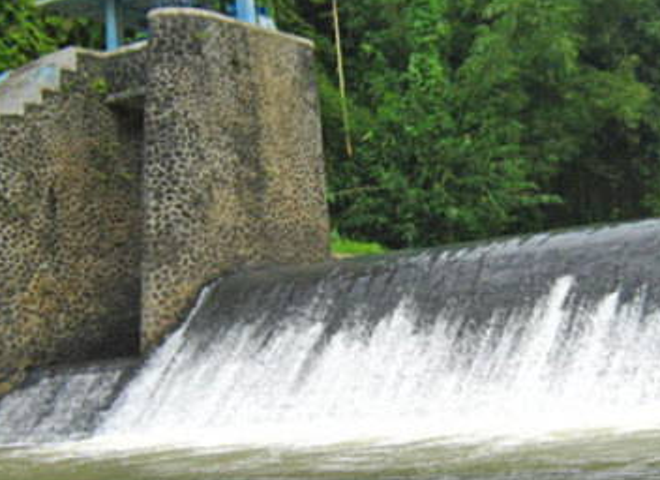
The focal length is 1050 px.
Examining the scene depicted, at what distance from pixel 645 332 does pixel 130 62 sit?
8977 millimetres

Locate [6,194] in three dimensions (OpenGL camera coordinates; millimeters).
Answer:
(-4341, 606, -14418)

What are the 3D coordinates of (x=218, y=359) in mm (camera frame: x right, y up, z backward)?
(-1320, -1413, -12456)

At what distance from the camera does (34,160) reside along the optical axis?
14.8 meters

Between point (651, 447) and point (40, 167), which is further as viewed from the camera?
point (40, 167)

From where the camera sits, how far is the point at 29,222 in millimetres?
14633

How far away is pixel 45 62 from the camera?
17.1 m

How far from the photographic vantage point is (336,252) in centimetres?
1898

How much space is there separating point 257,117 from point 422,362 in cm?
616

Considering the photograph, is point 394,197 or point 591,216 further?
point 591,216

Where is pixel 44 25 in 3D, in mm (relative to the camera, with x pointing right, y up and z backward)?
(-5555, 4161, -21076)

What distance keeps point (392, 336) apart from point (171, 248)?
14.3ft

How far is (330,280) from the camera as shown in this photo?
1255 cm

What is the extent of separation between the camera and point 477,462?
6.20 m

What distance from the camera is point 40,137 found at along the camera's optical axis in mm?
14838

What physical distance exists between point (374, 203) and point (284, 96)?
5.74m

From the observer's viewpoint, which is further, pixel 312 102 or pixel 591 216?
pixel 591 216

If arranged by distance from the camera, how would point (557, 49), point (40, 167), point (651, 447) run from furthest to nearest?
point (557, 49), point (40, 167), point (651, 447)

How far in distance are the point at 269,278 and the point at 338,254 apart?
5366 millimetres

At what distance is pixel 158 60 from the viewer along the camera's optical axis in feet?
48.0

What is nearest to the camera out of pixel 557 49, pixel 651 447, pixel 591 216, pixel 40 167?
pixel 651 447

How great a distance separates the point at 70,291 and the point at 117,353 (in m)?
1.14

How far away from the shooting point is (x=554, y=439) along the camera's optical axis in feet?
22.8
